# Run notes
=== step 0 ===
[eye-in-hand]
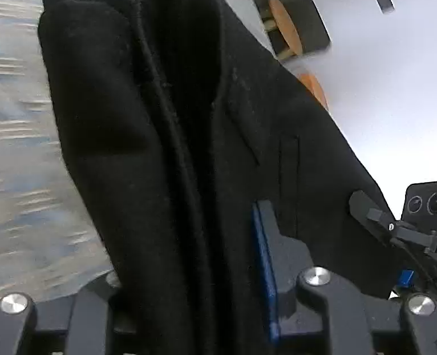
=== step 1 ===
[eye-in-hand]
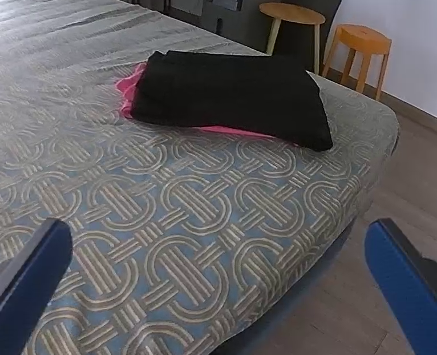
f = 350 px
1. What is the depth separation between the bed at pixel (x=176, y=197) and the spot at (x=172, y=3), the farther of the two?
~261.8cm.
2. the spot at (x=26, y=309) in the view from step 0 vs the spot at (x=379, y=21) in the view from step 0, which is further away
The spot at (x=379, y=21) in the view from step 0.
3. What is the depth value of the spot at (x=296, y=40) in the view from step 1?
~212.5cm.
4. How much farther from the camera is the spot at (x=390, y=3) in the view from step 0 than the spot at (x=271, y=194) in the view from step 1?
148.4cm.
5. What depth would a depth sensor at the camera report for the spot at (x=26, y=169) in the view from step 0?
~23.9cm.
